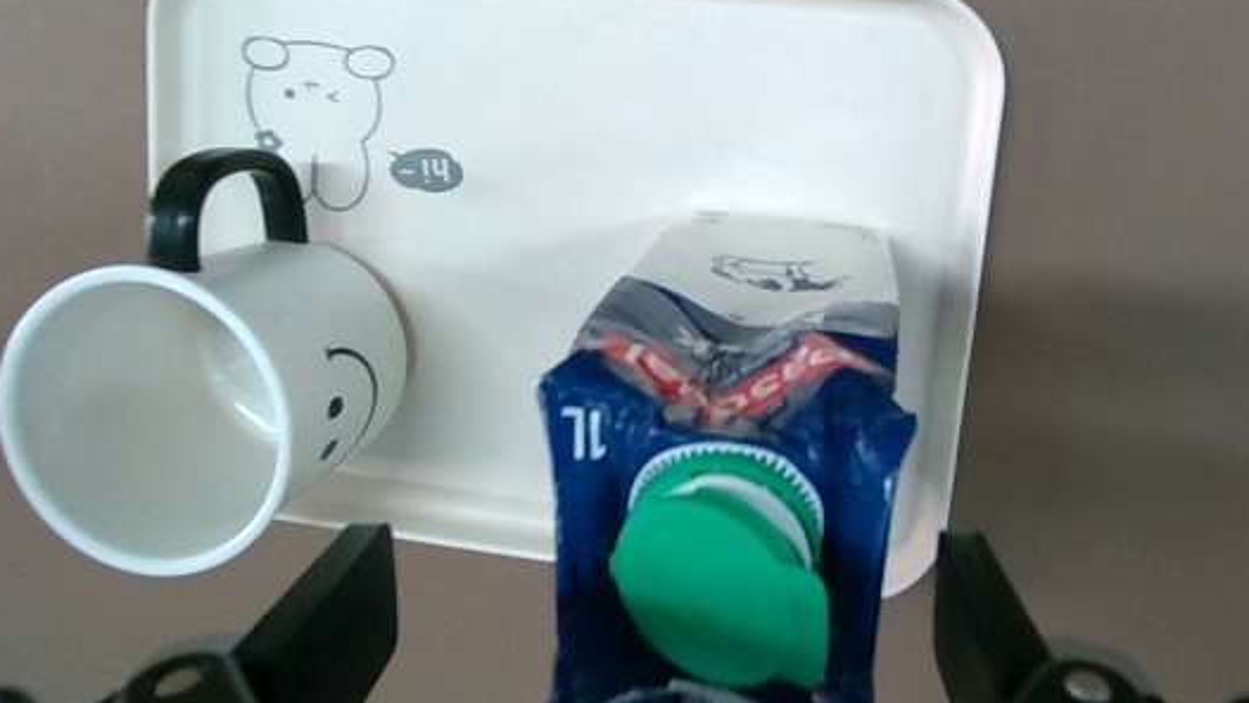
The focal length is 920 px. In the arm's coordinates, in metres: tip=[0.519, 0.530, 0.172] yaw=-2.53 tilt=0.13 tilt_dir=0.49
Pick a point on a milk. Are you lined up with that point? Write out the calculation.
Milk: pixel (730, 478)
Going straight down, the gripper lands at: (674, 554)
Error right in the image ≈ 0.013 m
Error up in the image ≈ 0.022 m
Image right, in the arm's axes = (cos(yaw), sin(yaw)) = (cos(-2.53), sin(-2.53)) = (-0.819, -0.574)
Image up, in the arm's axes = (-sin(yaw), cos(yaw)) = (0.574, -0.819)
Move = error right × image right + error up × image up = 0.013 × (-0.819, -0.574) + 0.022 × (0.574, -0.819) = (0.002, -0.025) m
New position = tip + move = (0.519, 0.530) + (0.002, -0.025) = (0.521, 0.505) m
Length of the move = √(0.002² + (-0.025)²) = 0.025 m
Lined up (within 0.02 m)? 0.025 ≥ 0.02, so no
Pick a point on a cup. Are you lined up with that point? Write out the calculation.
Cup: pixel (210, 407)
Going straight down, the gripper lands at: (674, 554)
Error right in the image ≈ -0.209 m
Error up in the image ≈ -0.026 m (measured in the arm's xy plane; from this camera angle, the point appears above the landing spot)
Image right, in the arm's axes = (cos(yaw), sin(yaw)) = (cos(-2.53), sin(-2.53)) = (-0.819, -0.574)
Image up, in the arm's axes = (-sin(yaw), cos(yaw)) = (0.574, -0.819)
Move = error right × image right + error up × image up = -0.209 × (-0.819, -0.574) + (-0.026) × (0.574, -0.819) = (0.156, 0.141) m
New position = tip + move = (0.519, 0.530) + (0.156, 0.141) = (0.675, 0.671) m
Length of the move = √(0.156² + 0.141²) = 0.210 m
Lined up (within 0.02 m)? 0.210 ≥ 0.02, so no
